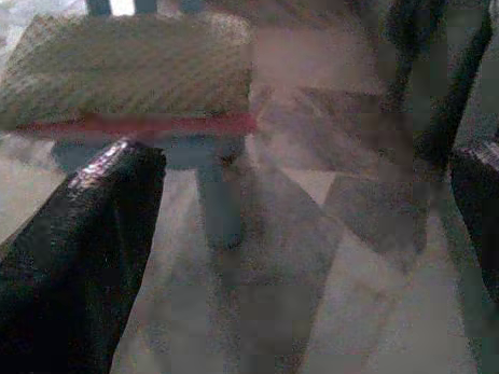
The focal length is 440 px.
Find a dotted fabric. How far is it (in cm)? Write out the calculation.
Pixel: (147, 66)
Endpoints: (3, 74), (250, 61)
Size in the image = sqrt((250 - 3)**2 + (74 - 61)**2) = 247 px
Real size ~ 41.5 cm
Depth = focal length * real size / size in the image = 440 * 41.5 / 247 = 73.9 cm
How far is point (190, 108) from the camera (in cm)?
68.0
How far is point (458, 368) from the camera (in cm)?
78.0
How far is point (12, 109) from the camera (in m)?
0.685
